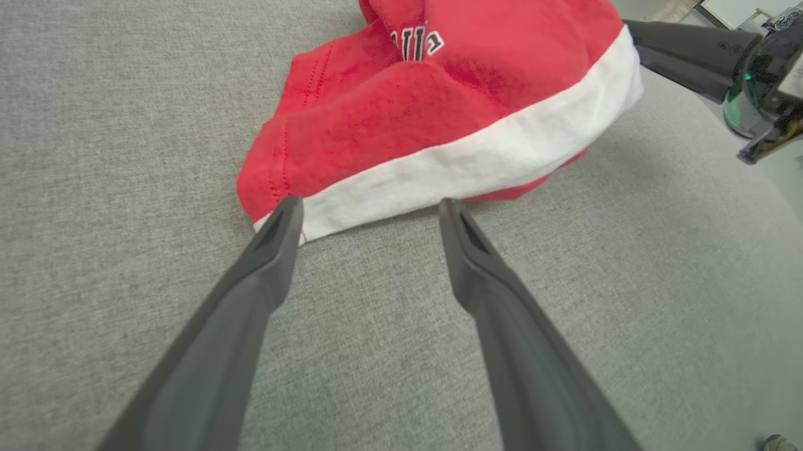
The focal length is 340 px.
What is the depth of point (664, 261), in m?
0.22
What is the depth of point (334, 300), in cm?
13.2
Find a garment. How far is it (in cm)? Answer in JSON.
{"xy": [437, 88], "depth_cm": 12.2}
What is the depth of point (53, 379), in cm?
9.4
